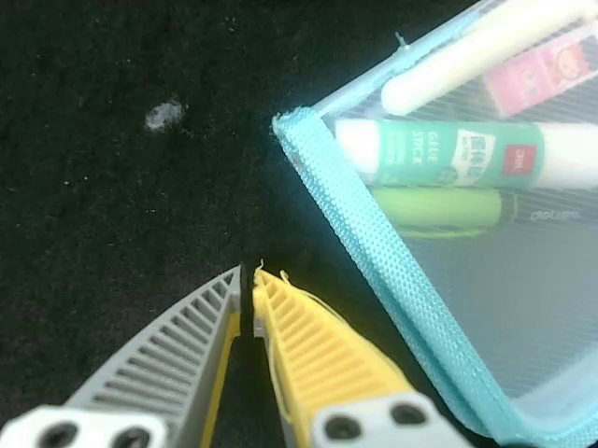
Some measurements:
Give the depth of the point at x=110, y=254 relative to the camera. 5.3 in from the camera.
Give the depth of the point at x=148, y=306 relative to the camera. 5.3 in from the camera.
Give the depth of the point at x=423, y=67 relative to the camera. 5.1 in from the camera.
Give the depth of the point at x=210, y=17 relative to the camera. 5.7 in from the camera.
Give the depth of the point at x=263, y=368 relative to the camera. 5.3 in from the camera.
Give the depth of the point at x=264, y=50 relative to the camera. 5.7 in from the camera.
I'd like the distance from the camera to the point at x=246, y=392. Roughly 5.3 in.
